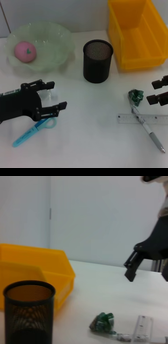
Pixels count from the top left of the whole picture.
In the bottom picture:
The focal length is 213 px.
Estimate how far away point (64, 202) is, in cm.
83.6
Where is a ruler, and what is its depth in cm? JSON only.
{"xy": [141, 333], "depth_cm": 39.9}
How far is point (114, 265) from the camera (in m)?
0.822
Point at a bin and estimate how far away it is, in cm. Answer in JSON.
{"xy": [16, 271], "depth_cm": 42.5}
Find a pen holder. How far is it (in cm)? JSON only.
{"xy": [29, 316], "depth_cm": 31.0}
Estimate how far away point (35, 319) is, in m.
0.314
